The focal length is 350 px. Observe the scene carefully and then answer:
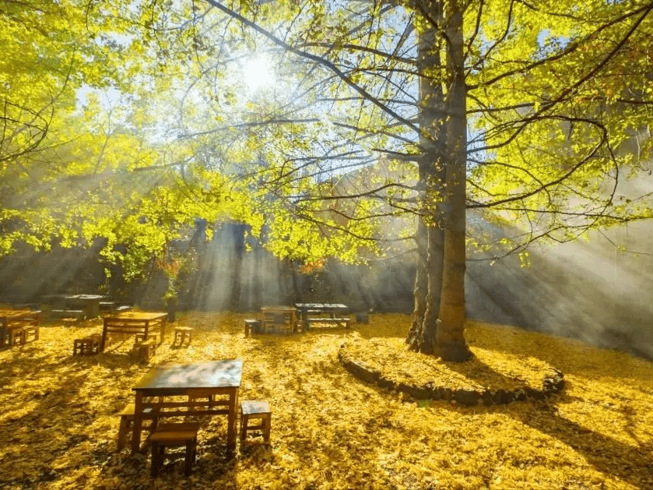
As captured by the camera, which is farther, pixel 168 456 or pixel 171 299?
pixel 171 299

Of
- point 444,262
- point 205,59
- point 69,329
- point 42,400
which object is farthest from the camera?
point 69,329

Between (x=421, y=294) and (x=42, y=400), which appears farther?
(x=421, y=294)

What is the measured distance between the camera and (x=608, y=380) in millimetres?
8307

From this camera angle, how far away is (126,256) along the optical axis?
52.0 feet

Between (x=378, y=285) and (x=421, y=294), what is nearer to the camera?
(x=421, y=294)

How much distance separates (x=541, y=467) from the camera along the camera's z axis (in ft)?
14.6

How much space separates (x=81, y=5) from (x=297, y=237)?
20.6 ft

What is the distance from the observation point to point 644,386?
7.98 m

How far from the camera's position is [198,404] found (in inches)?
190

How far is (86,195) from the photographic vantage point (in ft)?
33.5

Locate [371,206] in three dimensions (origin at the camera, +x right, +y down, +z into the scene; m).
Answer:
(1.43, -1.22, 10.79)

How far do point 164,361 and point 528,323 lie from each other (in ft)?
45.9

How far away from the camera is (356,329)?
1439 cm

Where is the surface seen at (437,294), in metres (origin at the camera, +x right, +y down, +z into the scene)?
(2.98, 1.32, 9.19)

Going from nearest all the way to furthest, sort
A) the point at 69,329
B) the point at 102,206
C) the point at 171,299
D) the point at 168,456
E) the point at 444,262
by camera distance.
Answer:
the point at 168,456, the point at 444,262, the point at 102,206, the point at 69,329, the point at 171,299

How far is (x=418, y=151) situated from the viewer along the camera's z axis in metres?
8.76

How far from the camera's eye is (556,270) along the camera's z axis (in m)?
13.5

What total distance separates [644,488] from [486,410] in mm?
2344

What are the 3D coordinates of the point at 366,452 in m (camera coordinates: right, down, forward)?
(0.57, 2.92, 4.85)

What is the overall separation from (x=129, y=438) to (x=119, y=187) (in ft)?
22.7

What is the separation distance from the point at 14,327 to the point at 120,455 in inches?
311

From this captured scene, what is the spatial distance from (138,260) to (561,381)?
17.6m
